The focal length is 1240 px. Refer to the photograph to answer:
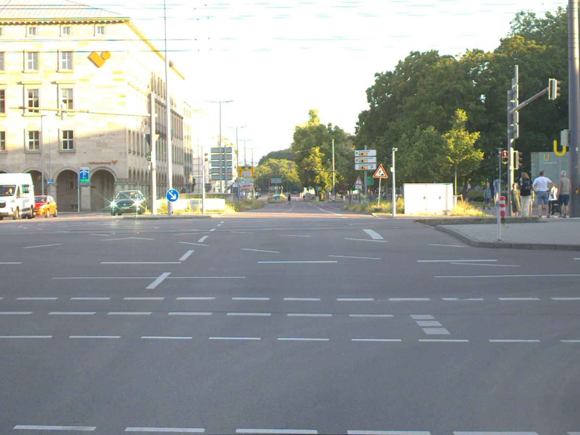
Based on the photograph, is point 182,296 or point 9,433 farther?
point 182,296

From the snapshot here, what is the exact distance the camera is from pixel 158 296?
16850mm

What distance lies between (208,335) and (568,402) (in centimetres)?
456

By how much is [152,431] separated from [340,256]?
1667 centimetres

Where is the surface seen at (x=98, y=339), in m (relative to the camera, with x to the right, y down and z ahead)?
(-1.89, 1.20, 12.25)

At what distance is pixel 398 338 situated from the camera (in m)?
12.7

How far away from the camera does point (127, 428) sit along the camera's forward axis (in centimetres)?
800

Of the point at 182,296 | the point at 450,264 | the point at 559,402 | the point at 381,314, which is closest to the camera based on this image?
the point at 559,402

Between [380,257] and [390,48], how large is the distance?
652 inches

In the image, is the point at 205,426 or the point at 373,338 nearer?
the point at 205,426

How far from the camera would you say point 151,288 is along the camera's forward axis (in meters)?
17.9

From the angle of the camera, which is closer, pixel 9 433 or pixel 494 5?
pixel 9 433

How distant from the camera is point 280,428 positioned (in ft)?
26.4

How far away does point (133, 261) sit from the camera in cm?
2319

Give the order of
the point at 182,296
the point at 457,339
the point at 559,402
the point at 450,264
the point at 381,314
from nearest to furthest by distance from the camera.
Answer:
the point at 559,402 < the point at 457,339 < the point at 381,314 < the point at 182,296 < the point at 450,264

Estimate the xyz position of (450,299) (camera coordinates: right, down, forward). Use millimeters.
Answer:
(2133, 1085, 16462)

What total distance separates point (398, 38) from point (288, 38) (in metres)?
3.21

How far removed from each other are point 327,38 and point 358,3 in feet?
4.42

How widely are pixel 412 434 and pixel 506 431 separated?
64 centimetres

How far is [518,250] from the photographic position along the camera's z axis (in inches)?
997

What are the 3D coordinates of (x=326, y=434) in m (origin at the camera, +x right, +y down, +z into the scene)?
(0.23, 1.37, 7.94)

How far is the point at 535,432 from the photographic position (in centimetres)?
802

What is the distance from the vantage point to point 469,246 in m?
26.8
